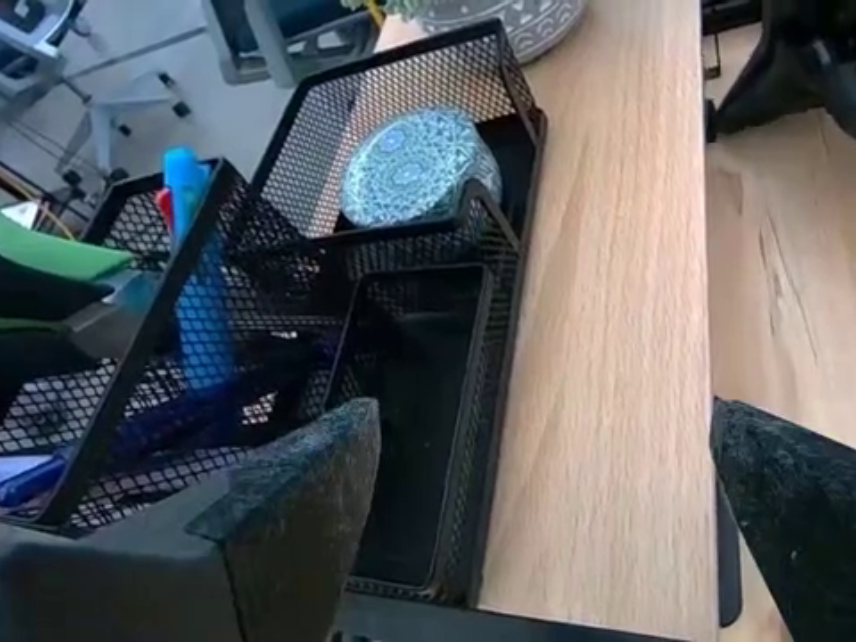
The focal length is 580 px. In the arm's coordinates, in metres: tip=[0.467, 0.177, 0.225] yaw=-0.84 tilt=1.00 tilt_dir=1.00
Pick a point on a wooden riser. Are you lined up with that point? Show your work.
Wooden riser: at (610, 359)
Going straight down, the gripper lands at: (636, 528)
Offset right in the image ≈ -0.001 m
Offset up in the image ≈ 0.056 m
Image right, in the arm's axes = (cos(yaw), sin(yaw)) = (cos(-0.84), sin(-0.84)) = (0.667, -0.745)
Image up, in the arm's axes = (-sin(yaw), cos(yaw)) = (0.745, 0.667)
Move = offset right · image right + offset up · image up = -0.001 · (0.667, -0.745) + 0.056 · (0.745, 0.667) = (0.041, 0.038) m
Target = tip + move = (0.467, 0.177) + (0.041, 0.038) = (0.508, 0.215) m
Length of the move = √(0.041² + 0.038²) = 0.056 m
Lined up (within 0.02 m)? 0.056 ≥ 0.02, so no
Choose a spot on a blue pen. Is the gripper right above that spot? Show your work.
Blue pen: at (200, 304)
Going straight down, the gripper lands at: (636, 528)
Offset right in the image ≈ -0.095 m
Offset up in the image ≈ 0.047 m
Image right, in the arm's axes = (cos(yaw), sin(yaw)) = (cos(-0.84), sin(-0.84)) = (0.667, -0.745)
Image up, in the arm's axes = (-sin(yaw), cos(yaw)) = (0.745, 0.667)
Move = offset right · image right + offset up · image up = -0.095 · (0.667, -0.745) + 0.047 · (0.745, 0.667) = (-0.028, 0.102) m
Target = tip + move = (0.467, 0.177) + (-0.028, 0.102) = (0.439, 0.279) m
Length of the move = √((-0.028)² + 0.102²) = 0.106 m
Lined up (within 0.02 m)? 0.106 ≥ 0.02, so no
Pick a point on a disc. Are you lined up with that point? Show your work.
Disc: at (419, 164)
Going straight down, the gripper lands at: (636, 528)
Offset right in the image ≈ -0.055 m
Offset up in the image ≈ 0.129 m
Image right, in the arm's axes = (cos(yaw), sin(yaw)) = (cos(-0.84), sin(-0.84)) = (0.667, -0.745)
Image up, in the arm's axes = (-sin(yaw), cos(yaw)) = (0.745, 0.667)
Move = offset right · image right + offset up · image up = -0.055 · (0.667, -0.745) + 0.129 · (0.745, 0.667) = (0.059, 0.127) m
Target = tip + move = (0.467, 0.177) + (0.059, 0.127) = (0.526, 0.304) m
Length of the move = √(0.059² + 0.127²) = 0.140 m
Lined up (within 0.02 m)? 0.140 ≥ 0.02, so no
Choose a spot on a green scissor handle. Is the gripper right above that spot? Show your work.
Green scissor handle: at (22, 268)
Going straight down, the gripper lands at: (636, 528)
Offset right in the image ≈ -0.121 m
Offset up in the image ≈ 0.046 m
Image right, in the arm's axes = (cos(yaw), sin(yaw)) = (cos(-0.84), sin(-0.84)) = (0.667, -0.745)
Image up, in the arm's axes = (-sin(yaw), cos(yaw)) = (0.745, 0.667)
Move = offset right · image right + offset up · image up = -0.121 · (0.667, -0.745) + 0.046 · (0.745, 0.667) = (-0.046, 0.121) m
Target = tip + move = (0.467, 0.177) + (-0.046, 0.121) = (0.421, 0.298) m
Length of the move = √((-0.046)² + 0.121²) = 0.129 m
Lined up (within 0.02 m)? 0.129 ≥ 0.02, so no
